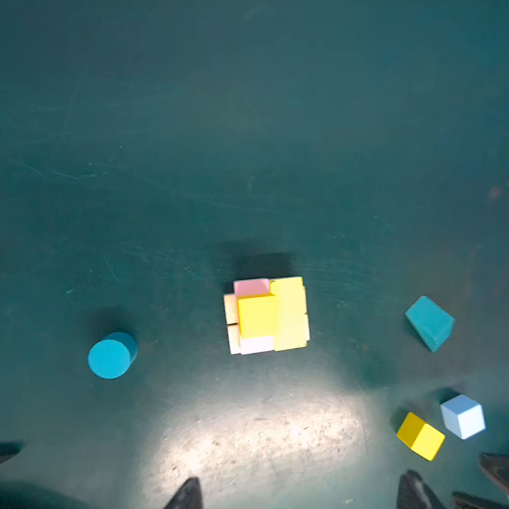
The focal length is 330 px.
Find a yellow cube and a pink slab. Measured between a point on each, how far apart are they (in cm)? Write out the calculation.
Yellow cube: pixel (424, 439), depth ≈ 35.3 cm
Pink slab: pixel (256, 287), depth ≈ 28.8 cm
Difference across the image ≈ 22.5 cm
Depth difference = 35.3 - 28.8 = 6.5 cm
Total distance = √(difference across the image² + depth difference²) = √(22.5² + 6.5²) = 23.4 cm
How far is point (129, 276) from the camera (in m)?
0.29
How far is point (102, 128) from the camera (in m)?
0.27
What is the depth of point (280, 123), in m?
0.31
